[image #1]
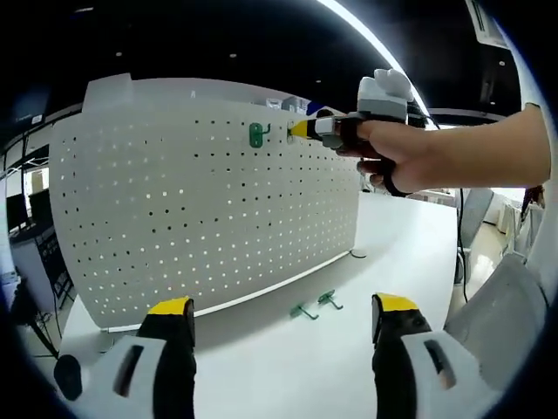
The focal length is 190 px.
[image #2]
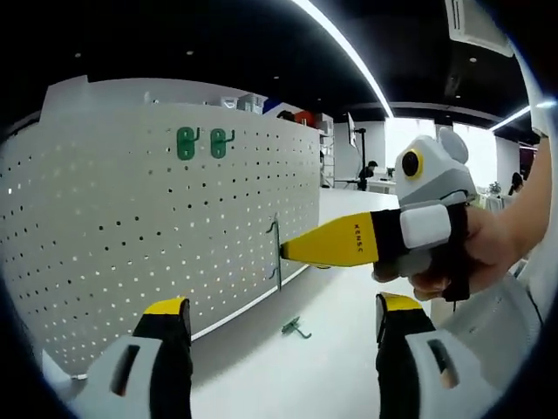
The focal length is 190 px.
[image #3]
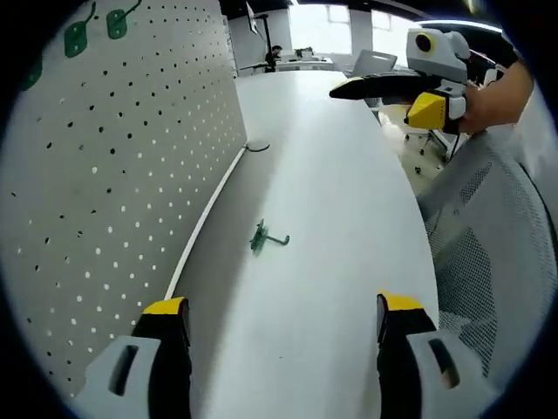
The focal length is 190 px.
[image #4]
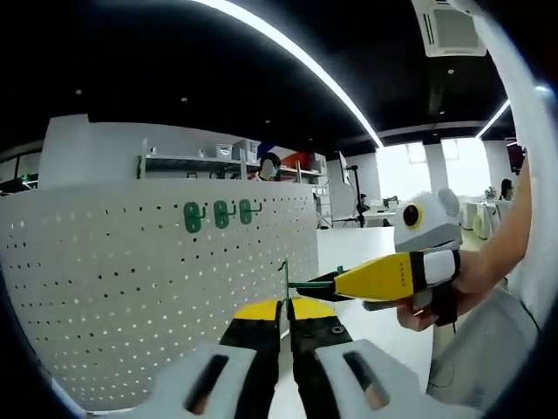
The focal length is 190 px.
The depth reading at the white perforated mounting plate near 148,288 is 185 millimeters.
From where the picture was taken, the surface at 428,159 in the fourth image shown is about 4097 millimeters away.
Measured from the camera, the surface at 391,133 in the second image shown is 4417 millimeters away.
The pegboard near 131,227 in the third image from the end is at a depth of 168 millimeters.
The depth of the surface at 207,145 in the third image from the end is 232 millimeters.
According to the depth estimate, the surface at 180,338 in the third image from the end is 63 millimeters from the camera.
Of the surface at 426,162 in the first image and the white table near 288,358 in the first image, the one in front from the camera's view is the surface at 426,162 in the first image.
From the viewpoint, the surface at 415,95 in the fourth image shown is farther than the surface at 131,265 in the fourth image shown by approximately 2312 millimeters.
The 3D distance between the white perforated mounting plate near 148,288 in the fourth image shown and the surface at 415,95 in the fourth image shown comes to 4548 millimeters.
